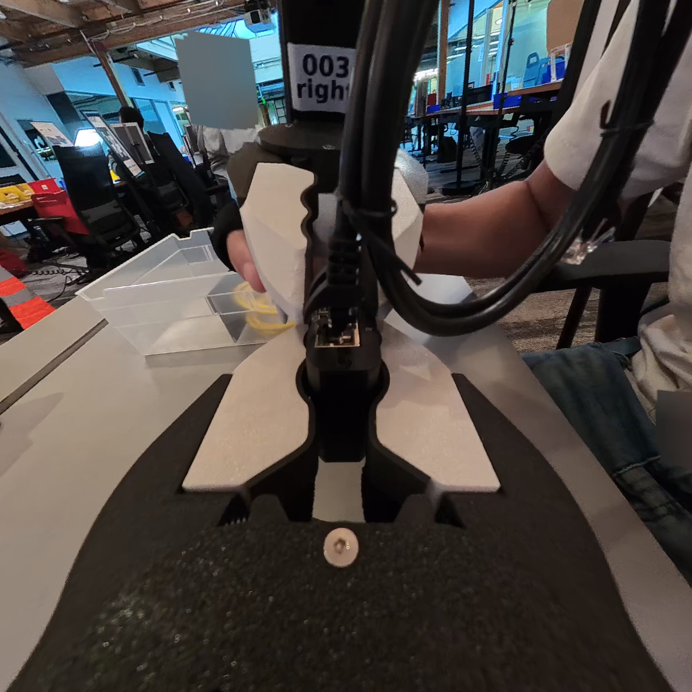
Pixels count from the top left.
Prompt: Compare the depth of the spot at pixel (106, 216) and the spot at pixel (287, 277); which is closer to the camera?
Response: spot at pixel (287, 277)

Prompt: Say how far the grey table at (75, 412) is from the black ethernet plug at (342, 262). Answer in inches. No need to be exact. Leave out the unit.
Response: 16

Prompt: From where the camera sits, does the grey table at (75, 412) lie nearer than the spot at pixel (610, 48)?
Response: no

